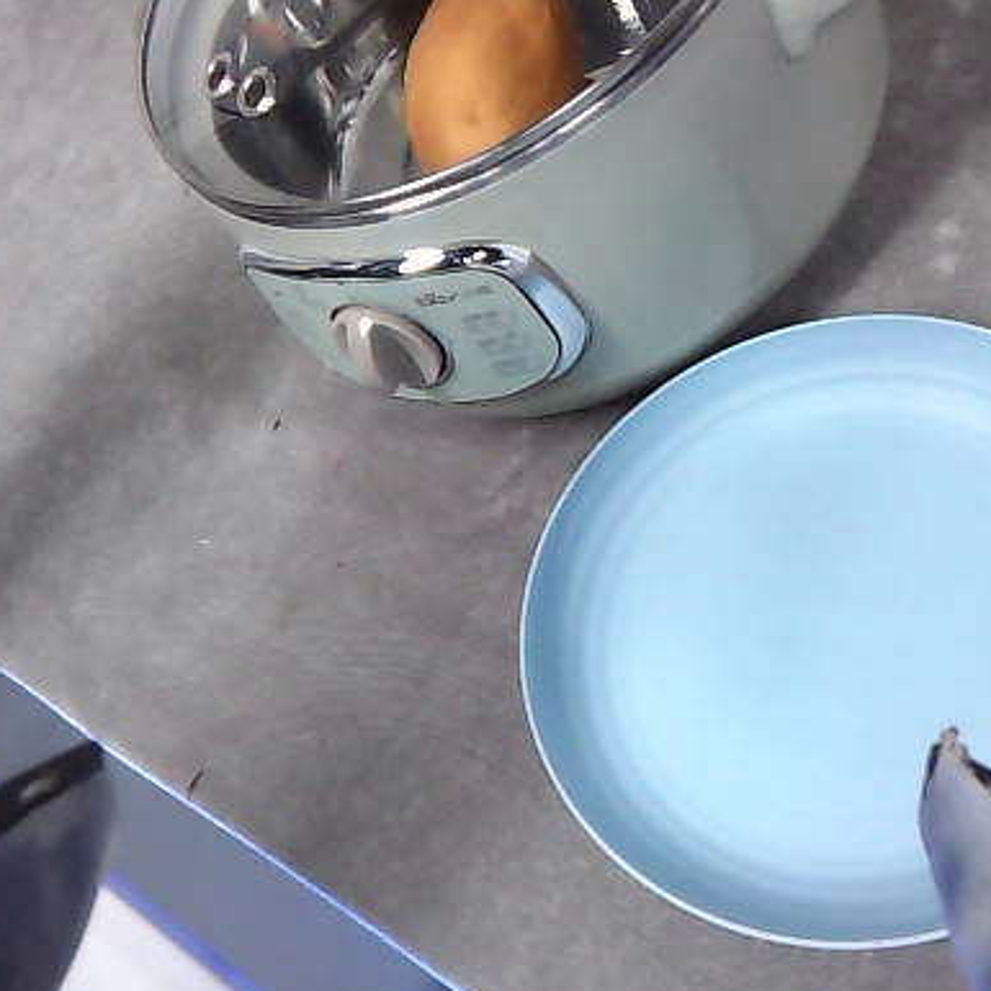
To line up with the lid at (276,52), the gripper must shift left.
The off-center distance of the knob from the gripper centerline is 4.3cm left.
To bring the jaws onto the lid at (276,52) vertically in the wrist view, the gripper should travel 8.9cm up.
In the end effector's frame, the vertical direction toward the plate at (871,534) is down.
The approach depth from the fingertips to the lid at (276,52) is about 38.8cm.
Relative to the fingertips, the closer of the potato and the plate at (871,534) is the plate.
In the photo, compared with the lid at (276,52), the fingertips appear lower.
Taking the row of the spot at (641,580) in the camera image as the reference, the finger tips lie below it.
